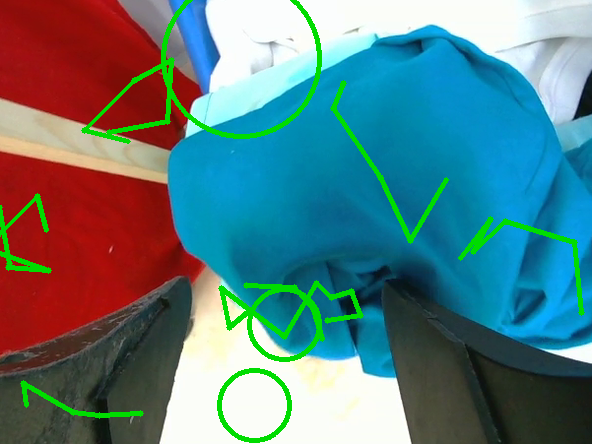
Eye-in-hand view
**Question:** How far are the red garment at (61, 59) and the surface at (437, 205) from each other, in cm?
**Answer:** roughly 32.4 cm

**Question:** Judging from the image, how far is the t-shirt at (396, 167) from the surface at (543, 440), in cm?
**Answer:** roughly 11.4 cm

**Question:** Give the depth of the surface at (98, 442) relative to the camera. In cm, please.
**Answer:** roughly 7.7 cm

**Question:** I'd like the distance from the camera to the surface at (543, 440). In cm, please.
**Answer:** roughly 5.9 cm

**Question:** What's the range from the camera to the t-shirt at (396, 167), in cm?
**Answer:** roughly 15.8 cm

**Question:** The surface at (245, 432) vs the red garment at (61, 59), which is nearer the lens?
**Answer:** the red garment at (61, 59)

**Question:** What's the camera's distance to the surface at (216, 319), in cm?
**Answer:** roughly 46.1 cm

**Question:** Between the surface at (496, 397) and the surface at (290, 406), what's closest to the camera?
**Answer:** the surface at (496, 397)

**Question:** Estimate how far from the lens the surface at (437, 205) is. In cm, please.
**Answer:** roughly 15.6 cm

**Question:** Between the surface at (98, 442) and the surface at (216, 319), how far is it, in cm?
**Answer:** roughly 39.5 cm

